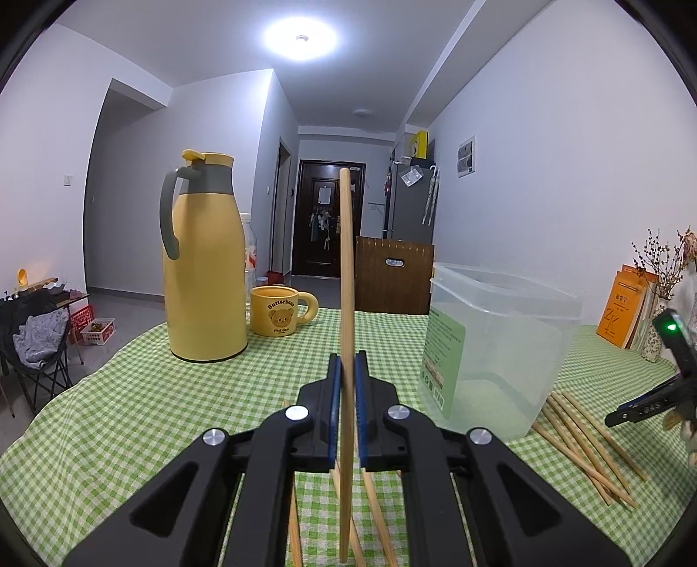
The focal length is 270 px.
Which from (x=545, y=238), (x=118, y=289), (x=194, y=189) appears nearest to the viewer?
(x=194, y=189)

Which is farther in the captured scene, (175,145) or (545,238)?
(175,145)

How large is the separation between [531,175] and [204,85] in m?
3.35

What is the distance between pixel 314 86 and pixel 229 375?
348.3 centimetres

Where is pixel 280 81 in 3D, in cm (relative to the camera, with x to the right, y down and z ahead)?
(-77.8, -256.4, 240.1)

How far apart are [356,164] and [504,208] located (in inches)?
137.70

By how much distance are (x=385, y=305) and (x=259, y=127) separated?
89.01 inches

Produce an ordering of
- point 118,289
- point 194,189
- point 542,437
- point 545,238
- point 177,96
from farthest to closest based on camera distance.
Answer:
point 118,289, point 177,96, point 545,238, point 194,189, point 542,437

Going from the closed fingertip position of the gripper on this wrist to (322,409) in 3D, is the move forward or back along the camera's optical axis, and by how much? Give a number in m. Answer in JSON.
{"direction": "back", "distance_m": 0.049}

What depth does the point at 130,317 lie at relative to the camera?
2.14 metres

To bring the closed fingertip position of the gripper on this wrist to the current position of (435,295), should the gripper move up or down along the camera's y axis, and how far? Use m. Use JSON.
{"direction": "up", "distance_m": 0.034}

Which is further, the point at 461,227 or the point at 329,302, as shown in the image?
the point at 329,302

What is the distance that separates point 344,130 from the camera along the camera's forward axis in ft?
13.08

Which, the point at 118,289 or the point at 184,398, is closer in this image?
the point at 184,398

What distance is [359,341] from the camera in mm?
502

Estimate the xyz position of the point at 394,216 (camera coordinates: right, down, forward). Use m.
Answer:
(0.572, -0.896, 2.975)

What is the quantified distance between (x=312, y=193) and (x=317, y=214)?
0.40 metres

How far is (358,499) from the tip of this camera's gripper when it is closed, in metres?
0.14

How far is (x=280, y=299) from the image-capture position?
1.563 feet

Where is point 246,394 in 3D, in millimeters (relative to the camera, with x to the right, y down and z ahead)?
(-124, 126, 304)

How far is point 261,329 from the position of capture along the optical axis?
482 mm

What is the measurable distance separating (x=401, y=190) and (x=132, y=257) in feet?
11.12

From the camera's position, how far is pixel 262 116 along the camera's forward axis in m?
2.22

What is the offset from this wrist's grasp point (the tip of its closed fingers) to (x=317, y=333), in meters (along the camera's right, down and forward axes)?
(-0.054, 0.041, 0.396)

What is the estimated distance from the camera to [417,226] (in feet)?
9.83

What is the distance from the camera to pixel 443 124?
2.56 m

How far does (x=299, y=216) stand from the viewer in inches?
182.60
